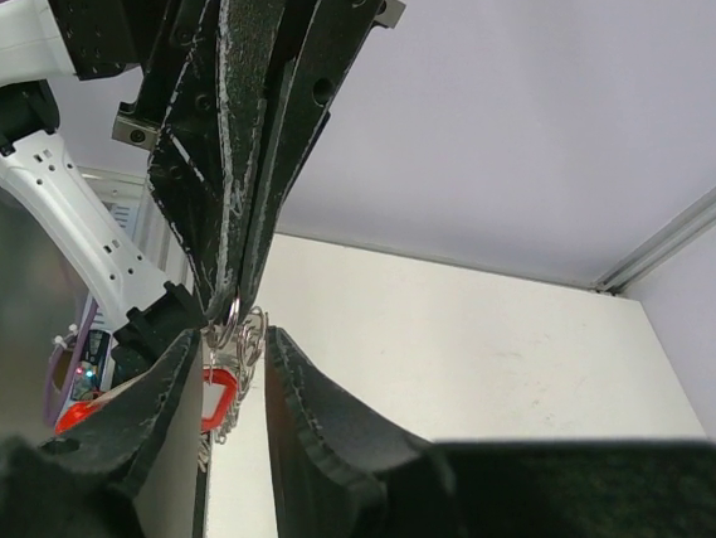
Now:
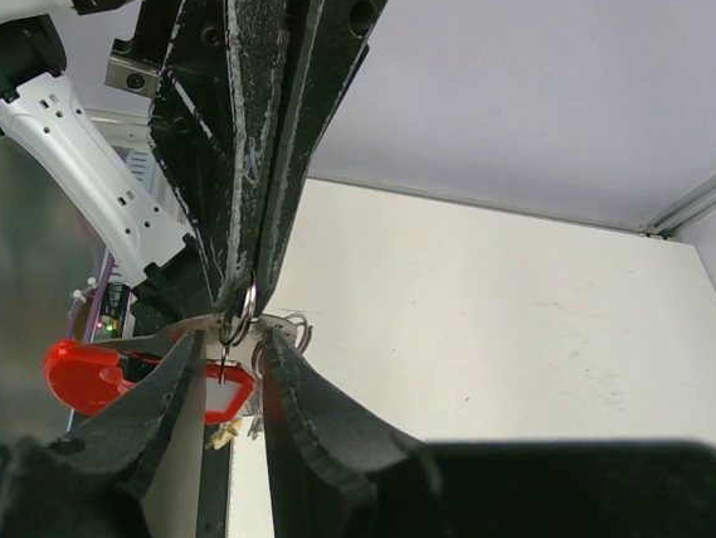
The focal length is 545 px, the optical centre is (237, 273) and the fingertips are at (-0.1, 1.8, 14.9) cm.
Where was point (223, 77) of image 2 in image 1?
[212, 134]
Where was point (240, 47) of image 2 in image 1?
[229, 110]
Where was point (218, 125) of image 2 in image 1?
[208, 172]
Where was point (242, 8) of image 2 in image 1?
[230, 81]
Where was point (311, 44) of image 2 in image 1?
[284, 110]
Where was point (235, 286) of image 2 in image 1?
[223, 297]
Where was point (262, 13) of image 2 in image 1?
[246, 85]
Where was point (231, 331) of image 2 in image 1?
[218, 337]
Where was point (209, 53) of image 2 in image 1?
[201, 115]
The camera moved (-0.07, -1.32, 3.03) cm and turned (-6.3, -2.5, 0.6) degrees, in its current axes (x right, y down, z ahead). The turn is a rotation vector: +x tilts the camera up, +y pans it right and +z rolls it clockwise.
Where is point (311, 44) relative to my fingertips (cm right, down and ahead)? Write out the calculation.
Match in image 1: (284, 110)
Lens distortion: small
Without the rotation = (284, 110) rotated by (6.3, 2.5, -0.6) degrees = (308, 41)
Disparity in x = 308 - 311 = -3 px, too small to triangulate
Depth by eye ≈ 13.8 cm
Right of the camera = (x - centre x) · depth / focal length = (311 - 237) · 13.8 / 545 = 1.9 cm
Down from the camera = (y - centre y) · depth / focal length = (44 - 273) · 13.8 / 545 = -5.8 cm
From the fingertips = (right, down, depth) - fingertips = (1.9, -5.8, 13.8) - (-0.1, 1.8, 14.9) = (2.0, -7.6, -1.1) cm
If I closed now, would that point be between the fingertips? no
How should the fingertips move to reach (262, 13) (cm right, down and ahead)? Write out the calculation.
Match in image 1: (246, 85)
Lens distortion: small
Without the rotation = (246, 85) rotated by (6.3, 2.5, -0.6) degrees = (268, 14)
Disparity in x = 268 - 262 = 6 px, too small to triangulate
Depth by eye ≈ 13.4 cm
Right of the camera = (x - centre x) · depth / focal length = (262 - 237) · 13.4 / 545 = 0.6 cm
Down from the camera = (y - centre y) · depth / focal length = (13 - 273) · 13.4 / 545 = -6.4 cm
From the fingertips = (right, down, depth) - fingertips = (0.6, -6.4, 13.4) - (-0.1, 1.8, 14.9) = (0.7, -8.2, -1.5) cm
If I closed now, would that point be between the fingertips? no
